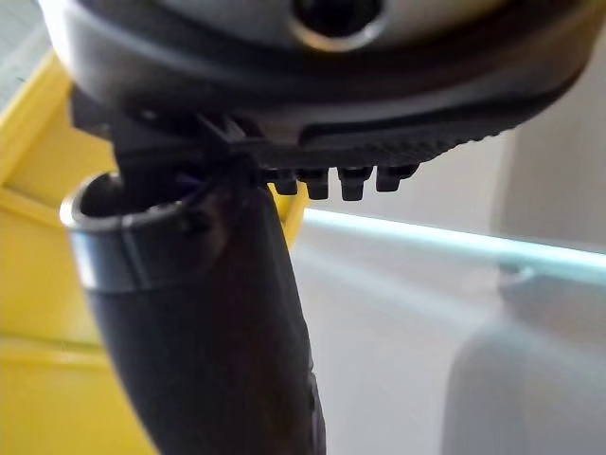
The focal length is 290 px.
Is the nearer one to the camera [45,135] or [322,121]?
[322,121]

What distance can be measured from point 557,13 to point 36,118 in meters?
0.16

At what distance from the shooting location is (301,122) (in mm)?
64

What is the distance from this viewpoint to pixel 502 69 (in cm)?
6.0

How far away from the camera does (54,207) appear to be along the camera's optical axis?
0.12 m

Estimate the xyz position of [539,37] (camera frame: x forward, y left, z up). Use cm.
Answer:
(5.3, -4.3, 3.6)

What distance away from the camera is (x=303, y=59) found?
0.182ft

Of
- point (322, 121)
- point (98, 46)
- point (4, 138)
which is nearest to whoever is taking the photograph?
point (98, 46)

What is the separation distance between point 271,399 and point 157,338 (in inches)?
1.11

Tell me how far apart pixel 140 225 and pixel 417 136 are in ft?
0.22

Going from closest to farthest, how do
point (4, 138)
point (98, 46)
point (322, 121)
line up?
point (98, 46), point (322, 121), point (4, 138)

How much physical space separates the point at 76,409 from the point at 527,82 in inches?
8.75

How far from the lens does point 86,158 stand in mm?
127

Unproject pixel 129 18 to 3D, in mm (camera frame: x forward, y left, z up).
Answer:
(43, 28, 33)

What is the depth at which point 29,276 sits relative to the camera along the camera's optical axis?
0.370 ft

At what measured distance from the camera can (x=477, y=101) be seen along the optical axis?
64 mm

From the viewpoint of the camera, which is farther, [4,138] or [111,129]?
[4,138]

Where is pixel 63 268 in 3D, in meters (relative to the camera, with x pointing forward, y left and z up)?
(0.120, 0.103, -0.015)

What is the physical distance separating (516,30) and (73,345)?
0.604ft

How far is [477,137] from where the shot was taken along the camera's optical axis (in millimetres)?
79

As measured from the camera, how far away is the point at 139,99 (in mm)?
46

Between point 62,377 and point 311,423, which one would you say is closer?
point 311,423
